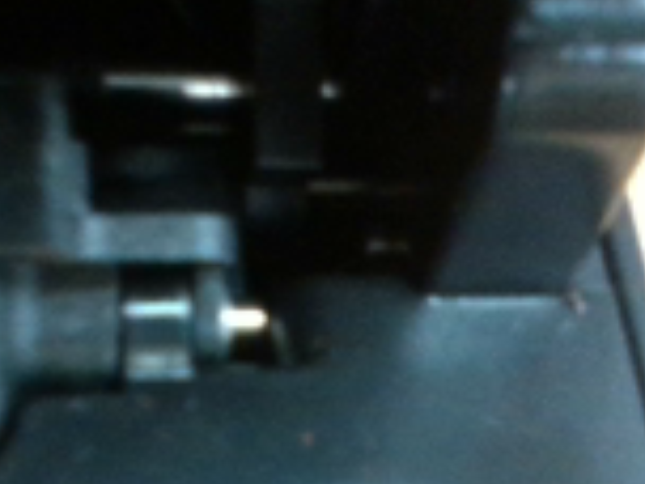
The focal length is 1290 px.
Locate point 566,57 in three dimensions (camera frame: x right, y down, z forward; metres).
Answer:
(0.015, -0.011, 0.083)

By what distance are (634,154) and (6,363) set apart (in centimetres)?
4.4

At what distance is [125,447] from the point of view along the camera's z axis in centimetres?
8.7

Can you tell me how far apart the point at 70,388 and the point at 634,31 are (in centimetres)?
4.4

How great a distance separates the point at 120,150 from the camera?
0.314 feet

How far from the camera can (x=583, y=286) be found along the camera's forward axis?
100mm

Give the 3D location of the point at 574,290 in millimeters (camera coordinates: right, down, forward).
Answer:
(19, 4, 99)

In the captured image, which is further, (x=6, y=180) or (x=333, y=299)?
(x=333, y=299)

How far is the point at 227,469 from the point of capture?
0.288 ft

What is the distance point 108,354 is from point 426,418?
2.3cm

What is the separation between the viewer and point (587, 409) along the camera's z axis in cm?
9.4

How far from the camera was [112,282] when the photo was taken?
89mm

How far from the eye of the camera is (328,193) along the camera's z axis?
0.110 metres

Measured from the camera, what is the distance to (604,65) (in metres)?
0.083

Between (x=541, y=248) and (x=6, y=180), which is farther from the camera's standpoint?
(x=541, y=248)

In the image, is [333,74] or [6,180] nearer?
[6,180]

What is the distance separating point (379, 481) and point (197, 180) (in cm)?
2.5

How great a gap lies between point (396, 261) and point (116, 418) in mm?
26

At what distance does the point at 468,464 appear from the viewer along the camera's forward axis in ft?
0.297

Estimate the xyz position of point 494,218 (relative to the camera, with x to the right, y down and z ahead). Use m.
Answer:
(0.012, -0.002, 0.091)
